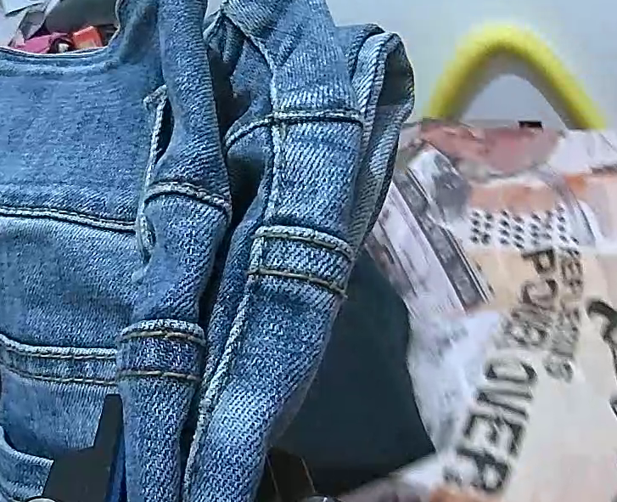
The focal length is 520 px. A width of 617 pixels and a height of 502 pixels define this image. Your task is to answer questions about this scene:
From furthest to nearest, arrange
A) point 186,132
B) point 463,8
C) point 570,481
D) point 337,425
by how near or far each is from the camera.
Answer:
1. point 463,8
2. point 337,425
3. point 570,481
4. point 186,132

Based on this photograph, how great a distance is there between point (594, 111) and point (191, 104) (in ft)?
4.713

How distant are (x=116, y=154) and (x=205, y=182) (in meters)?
0.062

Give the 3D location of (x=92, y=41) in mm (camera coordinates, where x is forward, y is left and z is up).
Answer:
(1372, 601, 634)

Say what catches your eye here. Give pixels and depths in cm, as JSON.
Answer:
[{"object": "printed cover", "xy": [609, 315], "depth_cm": 44.6}]

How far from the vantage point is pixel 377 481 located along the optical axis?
31.9 centimetres

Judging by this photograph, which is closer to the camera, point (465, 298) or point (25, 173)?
point (25, 173)

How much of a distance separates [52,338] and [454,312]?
0.457 meters

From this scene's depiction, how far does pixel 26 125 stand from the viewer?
16.5cm

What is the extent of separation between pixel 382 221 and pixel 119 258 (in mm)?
526

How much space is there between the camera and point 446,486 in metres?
0.301

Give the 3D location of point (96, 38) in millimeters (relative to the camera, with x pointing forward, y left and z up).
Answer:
(1378, 592, 644)

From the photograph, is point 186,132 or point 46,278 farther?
point 46,278

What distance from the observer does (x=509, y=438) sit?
1.041 feet

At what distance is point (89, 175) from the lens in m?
0.150

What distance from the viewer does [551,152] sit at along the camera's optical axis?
59.8cm

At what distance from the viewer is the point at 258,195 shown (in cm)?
10.4

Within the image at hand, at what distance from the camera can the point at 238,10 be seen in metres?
0.124
